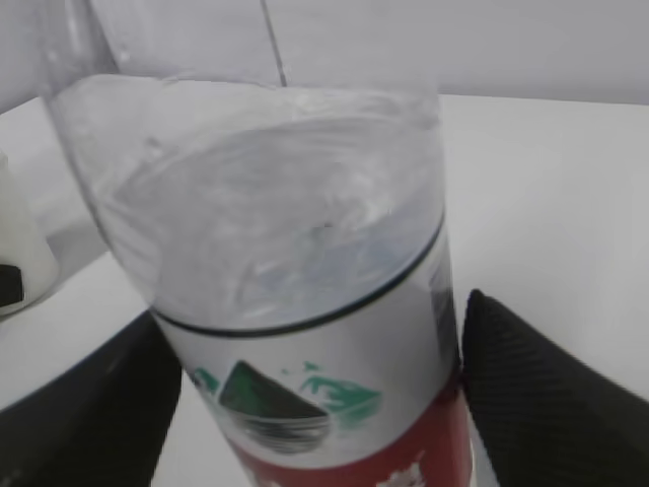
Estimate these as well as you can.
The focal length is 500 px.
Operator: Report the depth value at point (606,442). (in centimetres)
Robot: about 6.5 cm
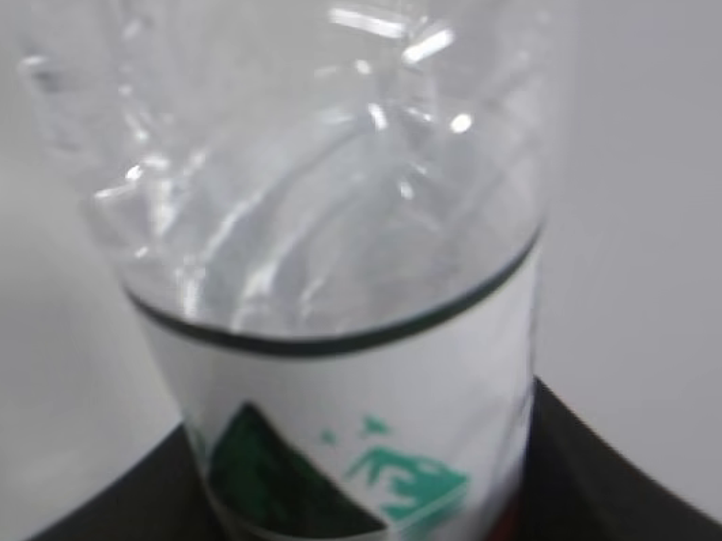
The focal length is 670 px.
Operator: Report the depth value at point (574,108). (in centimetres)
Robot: about 33.3 cm
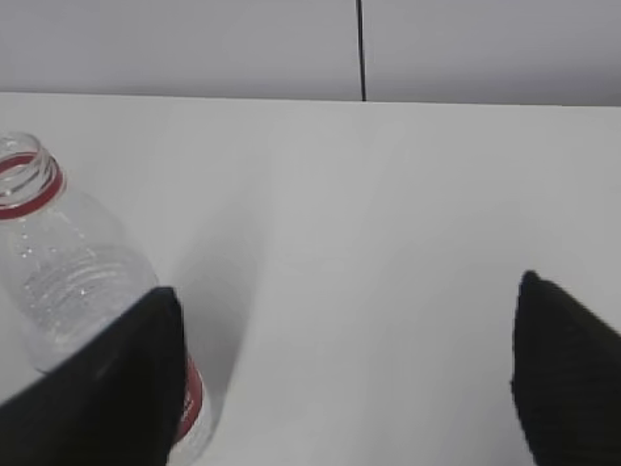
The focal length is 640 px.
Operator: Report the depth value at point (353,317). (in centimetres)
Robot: about 44.4 cm
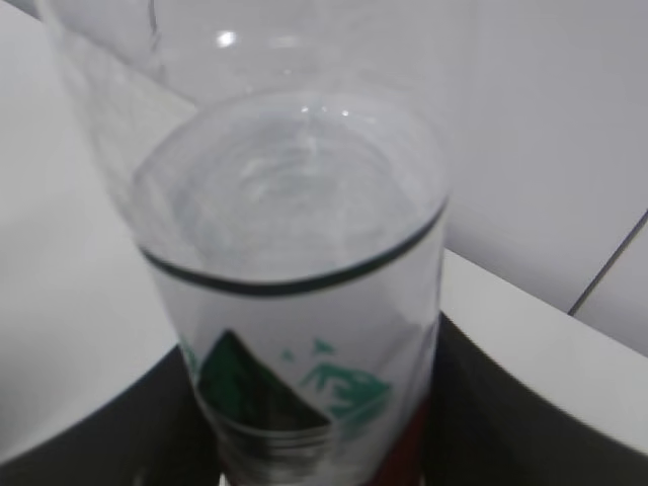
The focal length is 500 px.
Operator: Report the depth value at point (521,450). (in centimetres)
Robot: about 6.3 cm
